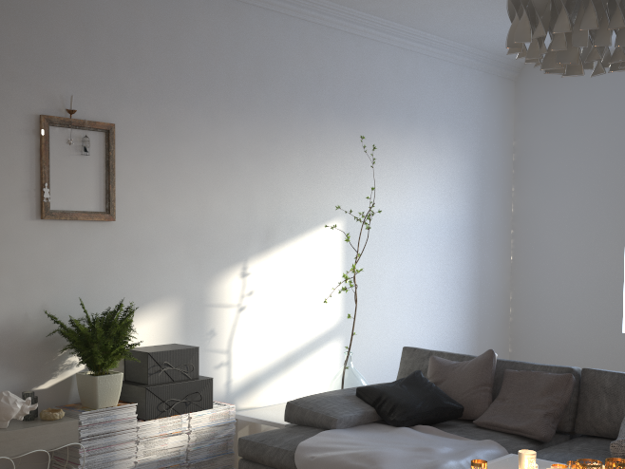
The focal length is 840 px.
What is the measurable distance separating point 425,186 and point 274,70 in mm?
1630

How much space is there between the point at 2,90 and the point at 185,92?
1029 mm

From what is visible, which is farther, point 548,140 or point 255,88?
point 548,140

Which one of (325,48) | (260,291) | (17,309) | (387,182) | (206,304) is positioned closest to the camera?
(17,309)

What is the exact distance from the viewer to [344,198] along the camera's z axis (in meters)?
5.38

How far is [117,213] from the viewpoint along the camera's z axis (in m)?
4.10

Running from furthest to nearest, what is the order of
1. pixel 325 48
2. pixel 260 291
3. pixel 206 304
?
pixel 325 48 → pixel 260 291 → pixel 206 304

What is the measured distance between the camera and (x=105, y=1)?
4.07 metres

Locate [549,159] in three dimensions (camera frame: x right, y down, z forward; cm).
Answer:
(187, -58, 675)

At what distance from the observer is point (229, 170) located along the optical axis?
15.3ft

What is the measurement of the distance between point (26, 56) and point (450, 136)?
3403 mm

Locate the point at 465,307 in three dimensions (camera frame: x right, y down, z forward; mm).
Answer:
(1172, 557, 6449)

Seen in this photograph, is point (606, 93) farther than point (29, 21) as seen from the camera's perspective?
Yes

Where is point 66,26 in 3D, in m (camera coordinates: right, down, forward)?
(-1.13, -0.95, 3.90)

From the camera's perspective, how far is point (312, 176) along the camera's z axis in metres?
5.16

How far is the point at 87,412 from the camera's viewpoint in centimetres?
365

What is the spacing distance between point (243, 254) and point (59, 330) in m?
1.27

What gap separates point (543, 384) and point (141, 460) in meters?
1.99

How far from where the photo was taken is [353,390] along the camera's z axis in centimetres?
443

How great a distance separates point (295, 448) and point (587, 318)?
3.54 metres

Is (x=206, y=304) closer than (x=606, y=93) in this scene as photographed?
Yes

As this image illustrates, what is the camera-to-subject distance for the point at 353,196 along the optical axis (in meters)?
5.45

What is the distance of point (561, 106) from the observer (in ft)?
22.0
